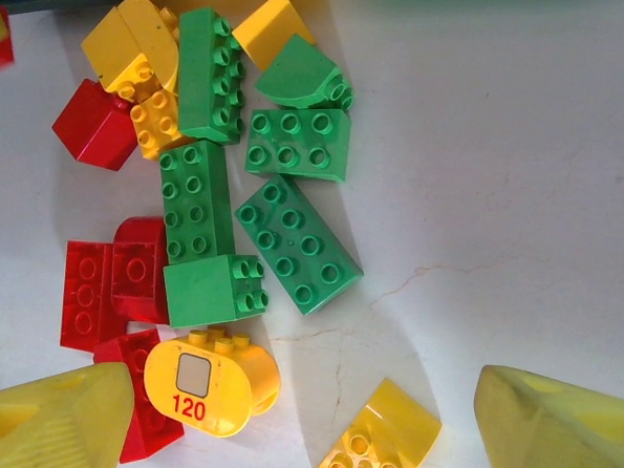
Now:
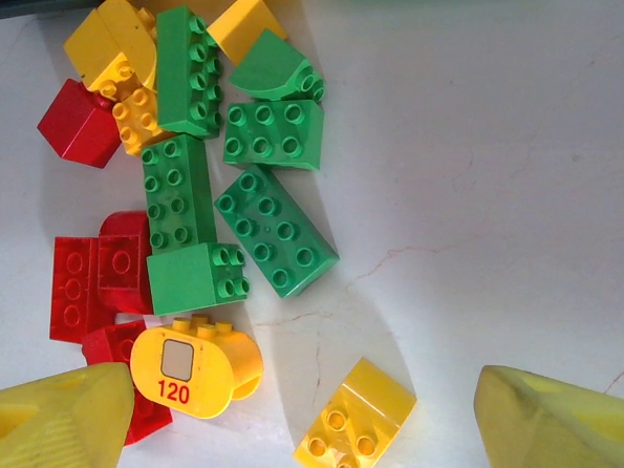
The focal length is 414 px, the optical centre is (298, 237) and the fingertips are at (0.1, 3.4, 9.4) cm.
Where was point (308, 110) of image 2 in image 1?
[337, 120]
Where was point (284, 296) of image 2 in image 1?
[307, 313]
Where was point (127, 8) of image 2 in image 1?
[149, 7]
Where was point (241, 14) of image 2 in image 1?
[269, 17]
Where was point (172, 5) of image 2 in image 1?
[196, 6]
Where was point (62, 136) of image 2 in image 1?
[78, 138]
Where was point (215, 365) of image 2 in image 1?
[233, 381]
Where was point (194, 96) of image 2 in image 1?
[217, 101]
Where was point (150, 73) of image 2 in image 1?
[171, 76]
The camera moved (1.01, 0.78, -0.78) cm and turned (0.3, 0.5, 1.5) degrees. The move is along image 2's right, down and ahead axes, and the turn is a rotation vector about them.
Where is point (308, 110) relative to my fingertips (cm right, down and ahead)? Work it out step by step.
Match in image 1: (337, 120)
Lens distortion: small
With the camera's turn undone = (337, 120) rotated by (-0.3, -0.5, -1.5) degrees = (330, 121)
Disparity in x = 330 - 308 = 22 px
Pixels from centre = 330 - 298 = 32 px
Depth = (focal length * move right - pixels from centre * move ahead) / disparity = (414 * 1.01 - 32 * (-0.78)) / 22 = (418.14 - (-24.96)) / 22 = 443.1 / 22 = 20.1 cm
Right of the camera = (x - centre x) * depth / focal length = (308 - 298) * 20.1 / 414 = 0.5 cm
Down from the camera = (y - centre y) * depth / focal length = (110 - 237) * 20.1 / 414 = -6.2 cm
From the fingertips = (right, down, depth) - fingertips = (0.5, -6.2, 20.1) - (0.1, 3.4, 9.4) = (0.4, -9.6, 10.7) cm
Between the fingers? no
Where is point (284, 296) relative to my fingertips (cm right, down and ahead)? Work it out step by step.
Match in image 1: (307, 313)
Lens distortion: small
With the camera's turn undone = (307, 313) rotated by (-0.3, -0.5, -1.5) degrees = (305, 315)
Disparity in x = 305 - 284 = 21 px
Pixels from centre = 305 - 298 = 7 px
Depth = (focal length * move right - pixels from centre * move ahead) / disparity = (414 * 1.01 - 7 * (-0.78)) / 21 = (418.14 - (-5.46)) / 21 = 423.6 / 21 = 20.2 cm
Right of the camera = (x - centre x) * depth / focal length = (284 - 298) * 20.2 / 414 = -0.7 cm
Down from the camera = (y - centre y) * depth / focal length = (296 - 237) * 20.2 / 414 = 2.9 cm
From the fingertips = (right, down, depth) - fingertips = (-0.7, 2.9, 20.2) - (0.1, 3.4, 9.4) = (-0.8, -0.5, 10.8) cm
Between the fingers? no
